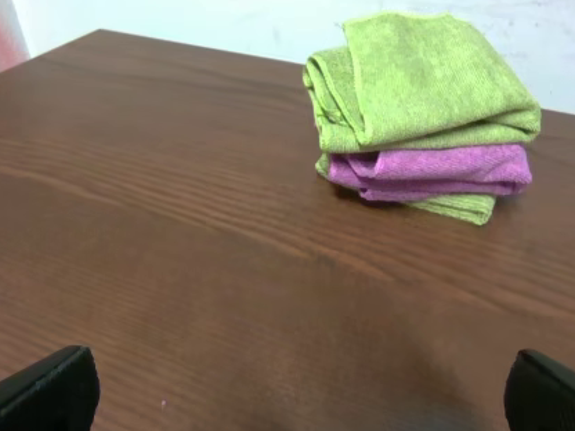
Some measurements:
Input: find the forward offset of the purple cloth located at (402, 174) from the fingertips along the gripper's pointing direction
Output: about 0.230 m
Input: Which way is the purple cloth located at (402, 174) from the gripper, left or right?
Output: right
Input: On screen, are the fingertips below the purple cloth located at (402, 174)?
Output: yes
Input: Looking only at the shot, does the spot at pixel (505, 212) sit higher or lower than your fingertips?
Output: higher
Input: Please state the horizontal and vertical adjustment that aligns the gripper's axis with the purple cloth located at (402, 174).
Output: 0.076 m to the right; 0.045 m down
